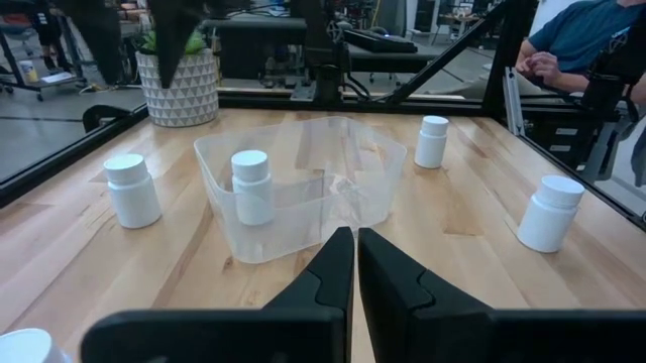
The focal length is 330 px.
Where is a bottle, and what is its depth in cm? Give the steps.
Position in the image: (135, 203)
Edge pixels: (122, 155), (142, 226)
Apparent size = √((142 - 122)² + (226 - 155)²) = 74 px
Actual size ≈ 7.6 cm
Depth = focal length · actual size / apparent size = 330 · 7.6 / 74 = 33.9 cm
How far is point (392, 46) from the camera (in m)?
1.115
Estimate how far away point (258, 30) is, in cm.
103.8
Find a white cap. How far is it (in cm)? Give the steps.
Position in the image: (249, 160)
Edge pixels: (232, 166), (267, 166)
Apparent size = 267 - 232 = 35 px
Actual size ≈ 3.3 cm
Depth = focal length · actual size / apparent size = 330 · 3.3 / 35 = 31.1 cm
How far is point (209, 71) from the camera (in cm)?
62.9
